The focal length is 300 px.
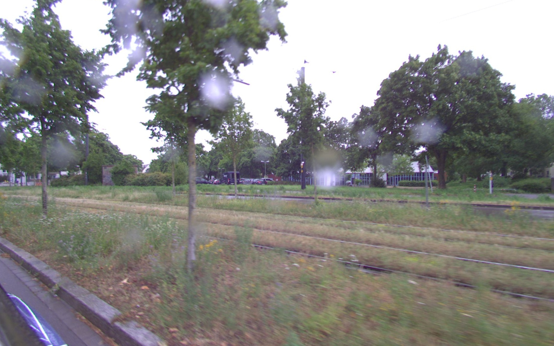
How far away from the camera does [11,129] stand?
13037mm

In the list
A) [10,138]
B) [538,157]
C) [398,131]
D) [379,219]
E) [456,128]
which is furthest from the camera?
[538,157]

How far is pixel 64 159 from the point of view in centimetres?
5031

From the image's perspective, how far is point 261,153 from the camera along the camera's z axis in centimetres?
6499

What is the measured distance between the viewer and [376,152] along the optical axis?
110 ft

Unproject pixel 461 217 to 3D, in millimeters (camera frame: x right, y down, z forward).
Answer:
(5739, 1336, 9427)

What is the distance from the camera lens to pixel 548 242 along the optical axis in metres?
6.42

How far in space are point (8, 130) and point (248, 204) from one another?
1111 cm

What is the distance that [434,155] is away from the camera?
28212 mm

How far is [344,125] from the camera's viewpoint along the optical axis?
42739 millimetres

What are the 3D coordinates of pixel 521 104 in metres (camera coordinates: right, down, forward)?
(20.32, -5.56, 25.13)

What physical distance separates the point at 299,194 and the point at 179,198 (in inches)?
345

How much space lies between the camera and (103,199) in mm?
22838

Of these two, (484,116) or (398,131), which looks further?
(398,131)

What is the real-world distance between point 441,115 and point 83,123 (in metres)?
23.6

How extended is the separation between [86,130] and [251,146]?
382 inches

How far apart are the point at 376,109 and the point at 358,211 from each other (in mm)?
19998

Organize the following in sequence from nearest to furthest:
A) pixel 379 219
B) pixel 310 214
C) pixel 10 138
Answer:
1. pixel 379 219
2. pixel 310 214
3. pixel 10 138

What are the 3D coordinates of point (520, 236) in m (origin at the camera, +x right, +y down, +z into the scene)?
(5.63, 1.42, 7.00)

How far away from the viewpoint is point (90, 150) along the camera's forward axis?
172 feet

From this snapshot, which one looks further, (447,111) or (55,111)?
(447,111)

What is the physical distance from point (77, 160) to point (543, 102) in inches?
3393

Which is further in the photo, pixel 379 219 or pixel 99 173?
pixel 99 173
